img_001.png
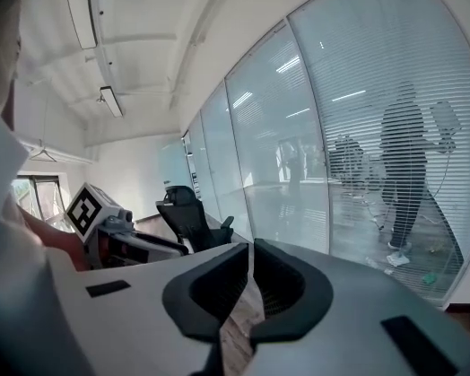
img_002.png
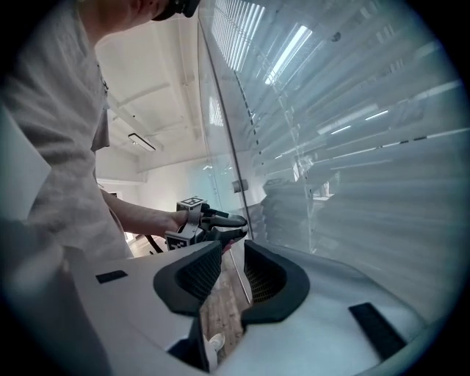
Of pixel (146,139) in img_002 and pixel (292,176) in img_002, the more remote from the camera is pixel (146,139) in img_002.
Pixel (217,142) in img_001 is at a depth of 226 centimetres.
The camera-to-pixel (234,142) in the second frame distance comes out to 28 centimetres.
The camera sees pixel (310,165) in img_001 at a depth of 97 centimetres.
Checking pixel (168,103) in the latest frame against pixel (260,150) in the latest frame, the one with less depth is pixel (260,150) in the latest frame.
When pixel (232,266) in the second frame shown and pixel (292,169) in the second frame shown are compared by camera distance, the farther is pixel (232,266) in the second frame shown.
